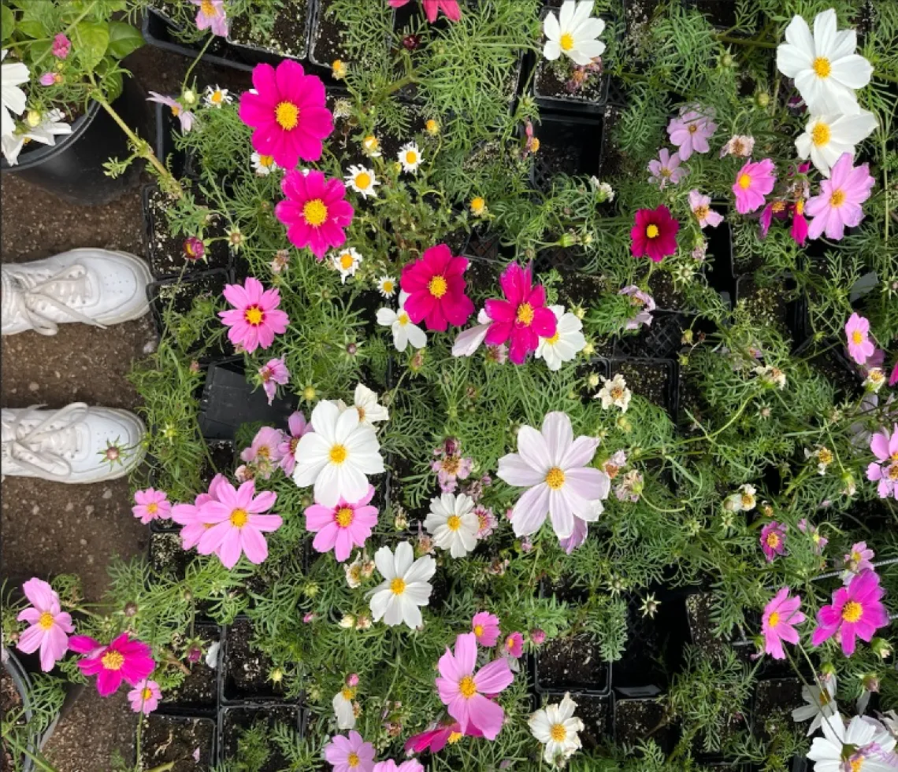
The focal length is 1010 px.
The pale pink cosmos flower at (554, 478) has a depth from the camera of 71.9 centimeters.
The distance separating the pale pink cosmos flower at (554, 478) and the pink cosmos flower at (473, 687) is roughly 17.3 centimeters.
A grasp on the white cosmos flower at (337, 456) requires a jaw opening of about 7.5 centimeters.
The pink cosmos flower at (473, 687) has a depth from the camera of 75.4 centimeters.
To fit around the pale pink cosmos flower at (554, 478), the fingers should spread 8.9 centimeters.
